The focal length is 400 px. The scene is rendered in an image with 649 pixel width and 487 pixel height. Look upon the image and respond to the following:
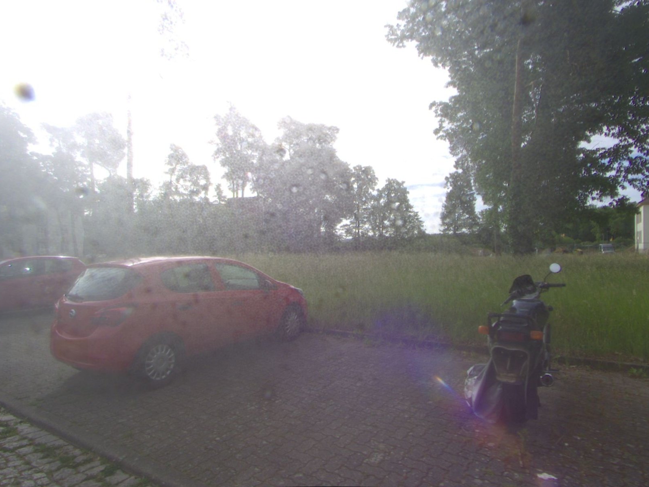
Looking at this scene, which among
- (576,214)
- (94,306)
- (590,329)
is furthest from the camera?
(576,214)

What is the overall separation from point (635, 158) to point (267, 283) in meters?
24.9

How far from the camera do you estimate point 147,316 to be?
4.51m

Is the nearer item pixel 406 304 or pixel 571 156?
pixel 406 304

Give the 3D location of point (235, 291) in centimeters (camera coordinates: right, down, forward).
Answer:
(-127, 66, 569)

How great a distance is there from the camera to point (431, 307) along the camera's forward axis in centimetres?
686

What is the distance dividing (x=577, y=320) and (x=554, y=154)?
1422 cm

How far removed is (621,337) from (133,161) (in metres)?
28.5

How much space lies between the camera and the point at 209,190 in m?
72.5

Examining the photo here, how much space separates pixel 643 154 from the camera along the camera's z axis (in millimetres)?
22660

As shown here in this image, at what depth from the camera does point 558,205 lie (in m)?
18.3

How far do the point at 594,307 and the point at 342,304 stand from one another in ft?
13.7

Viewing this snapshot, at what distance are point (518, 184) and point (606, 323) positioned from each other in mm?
18726

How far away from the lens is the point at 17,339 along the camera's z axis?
24.2 feet

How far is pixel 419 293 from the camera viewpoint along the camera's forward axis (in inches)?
285

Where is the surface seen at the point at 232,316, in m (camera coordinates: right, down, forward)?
(-1.28, 0.98, 5.54)

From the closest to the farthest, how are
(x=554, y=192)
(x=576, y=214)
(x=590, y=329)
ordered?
(x=590, y=329) → (x=554, y=192) → (x=576, y=214)

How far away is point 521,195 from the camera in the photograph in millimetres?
22357

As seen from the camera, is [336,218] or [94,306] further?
[336,218]

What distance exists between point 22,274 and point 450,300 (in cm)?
1130

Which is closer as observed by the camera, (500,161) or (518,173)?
(518,173)

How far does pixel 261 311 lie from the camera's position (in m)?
6.04

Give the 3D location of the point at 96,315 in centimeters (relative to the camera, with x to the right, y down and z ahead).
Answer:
(-252, 77, 441)
